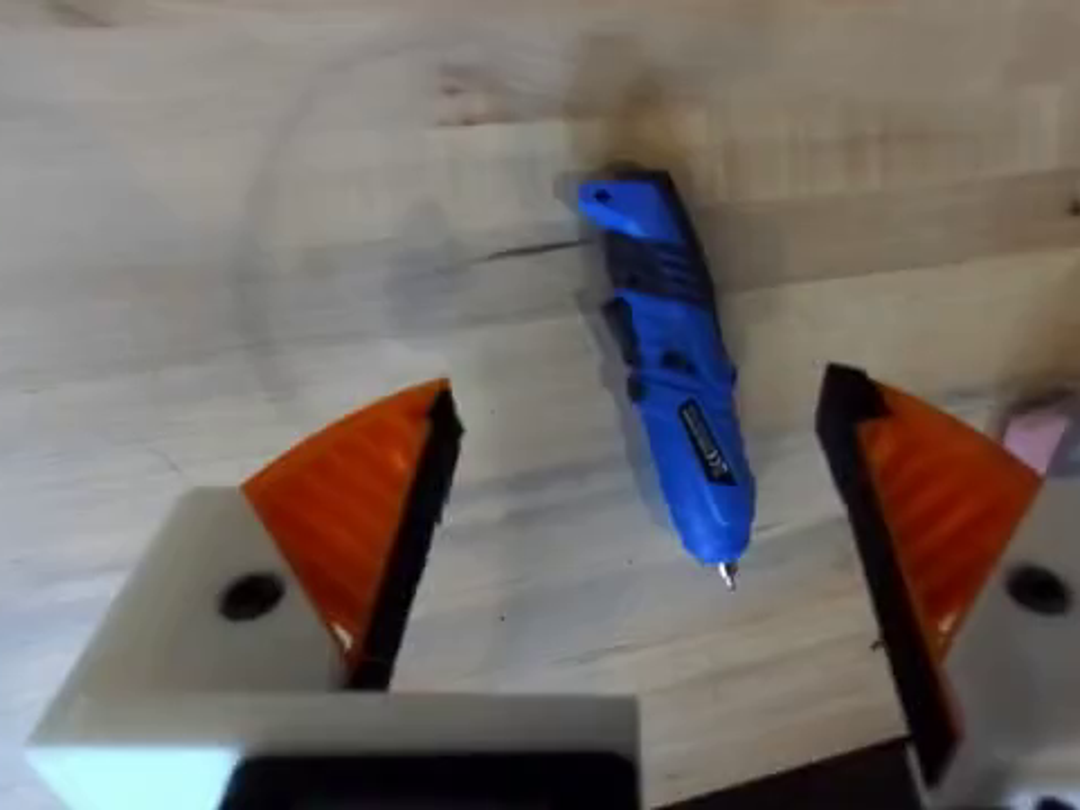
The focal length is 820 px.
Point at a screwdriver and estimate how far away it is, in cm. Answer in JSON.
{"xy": [662, 370], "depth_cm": 38.2}
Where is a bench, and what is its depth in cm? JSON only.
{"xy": [163, 183], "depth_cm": 34.0}
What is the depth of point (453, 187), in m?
0.37
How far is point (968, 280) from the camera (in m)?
0.47
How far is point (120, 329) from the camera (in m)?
0.34
